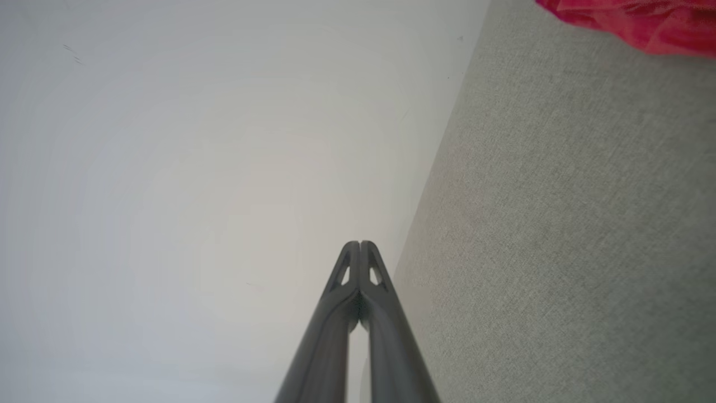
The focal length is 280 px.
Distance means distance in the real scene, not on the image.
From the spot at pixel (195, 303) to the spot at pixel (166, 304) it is 67 mm.
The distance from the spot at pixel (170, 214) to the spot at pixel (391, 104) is 537 mm.
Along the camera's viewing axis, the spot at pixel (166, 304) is 707 mm out.
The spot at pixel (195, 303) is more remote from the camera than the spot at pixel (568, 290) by 590 mm.
